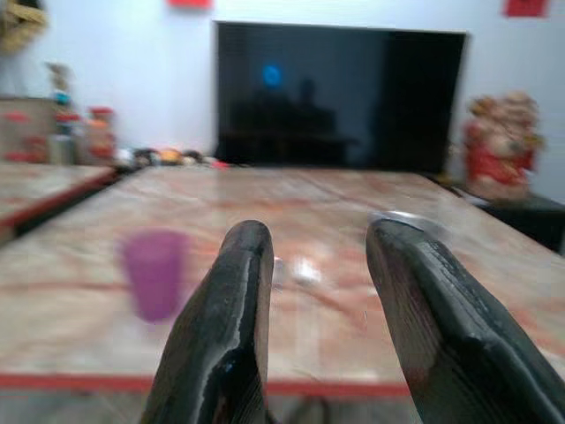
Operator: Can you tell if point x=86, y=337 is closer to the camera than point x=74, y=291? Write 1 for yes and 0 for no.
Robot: 1
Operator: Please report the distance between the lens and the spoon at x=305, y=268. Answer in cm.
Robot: 47.9
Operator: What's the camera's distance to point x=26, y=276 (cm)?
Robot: 44.5
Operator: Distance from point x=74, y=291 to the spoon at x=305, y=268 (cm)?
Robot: 28.2
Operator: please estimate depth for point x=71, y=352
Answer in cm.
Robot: 32.3
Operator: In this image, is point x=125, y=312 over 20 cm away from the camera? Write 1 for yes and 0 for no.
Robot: 1
